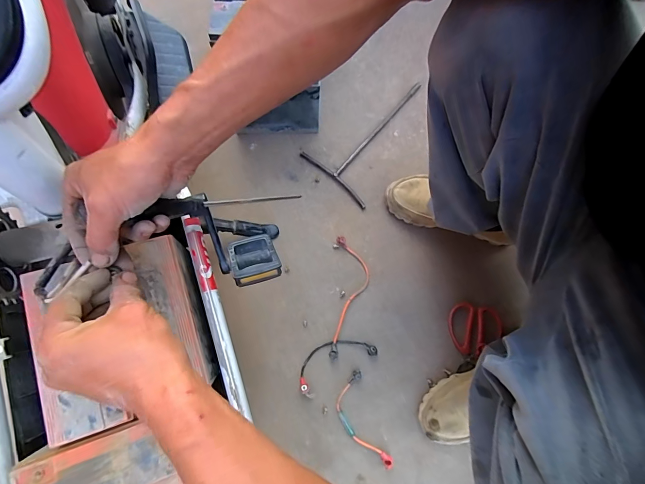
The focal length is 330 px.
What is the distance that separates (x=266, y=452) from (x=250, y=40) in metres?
0.31

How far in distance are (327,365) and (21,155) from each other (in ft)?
1.74

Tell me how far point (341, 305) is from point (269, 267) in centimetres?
26.8

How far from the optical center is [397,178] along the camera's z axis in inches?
27.36

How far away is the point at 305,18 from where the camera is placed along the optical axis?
254 millimetres

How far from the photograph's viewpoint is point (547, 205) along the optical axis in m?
0.34

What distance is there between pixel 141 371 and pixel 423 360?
529 millimetres

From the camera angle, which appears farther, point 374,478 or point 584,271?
point 374,478

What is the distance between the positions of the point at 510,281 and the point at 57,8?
2.728 feet

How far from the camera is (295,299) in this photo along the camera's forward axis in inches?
25.08

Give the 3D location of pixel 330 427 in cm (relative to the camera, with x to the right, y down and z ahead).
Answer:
(1.6, 34.2, 60.3)

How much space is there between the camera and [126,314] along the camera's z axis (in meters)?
0.26

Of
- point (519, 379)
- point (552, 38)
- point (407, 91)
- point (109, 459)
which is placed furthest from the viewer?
point (407, 91)

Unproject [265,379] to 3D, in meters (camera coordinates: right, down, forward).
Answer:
(-0.108, 0.262, 0.622)

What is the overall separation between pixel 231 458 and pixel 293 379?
0.43m

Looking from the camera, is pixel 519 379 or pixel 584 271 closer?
pixel 519 379

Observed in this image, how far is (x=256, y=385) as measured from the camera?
617 mm

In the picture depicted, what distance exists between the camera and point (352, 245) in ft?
2.20

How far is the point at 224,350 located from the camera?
388 mm

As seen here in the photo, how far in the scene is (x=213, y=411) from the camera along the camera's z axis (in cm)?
23.6

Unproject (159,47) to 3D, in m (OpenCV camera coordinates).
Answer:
(-0.271, -0.322, 0.543)

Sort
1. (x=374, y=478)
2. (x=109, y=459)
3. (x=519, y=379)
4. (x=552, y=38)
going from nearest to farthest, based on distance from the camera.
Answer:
(x=552, y=38)
(x=519, y=379)
(x=109, y=459)
(x=374, y=478)

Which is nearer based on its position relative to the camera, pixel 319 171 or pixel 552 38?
pixel 552 38
